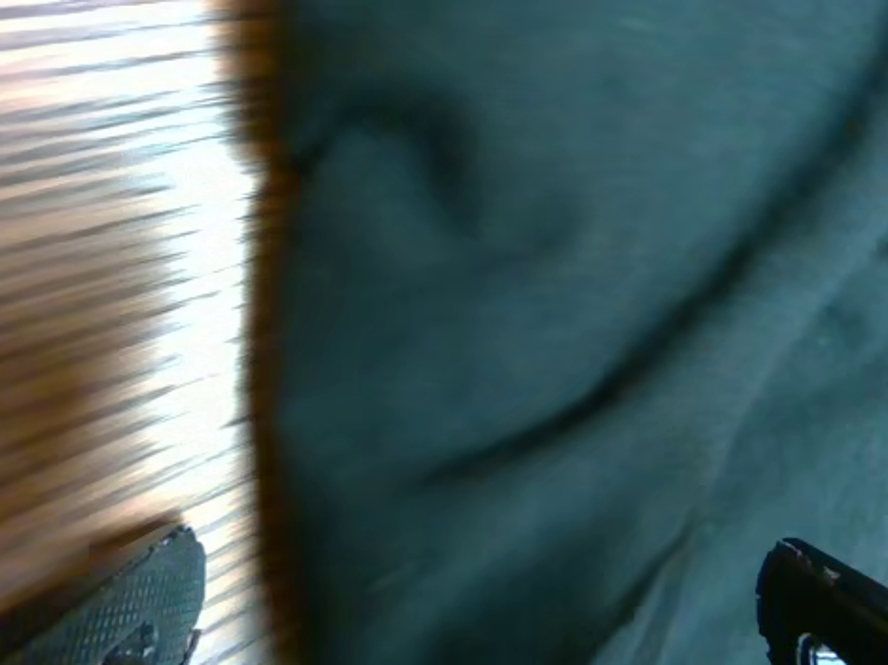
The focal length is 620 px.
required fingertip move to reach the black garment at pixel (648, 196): right 3.8 centimetres, up 4.0 centimetres, forward 7.3 centimetres
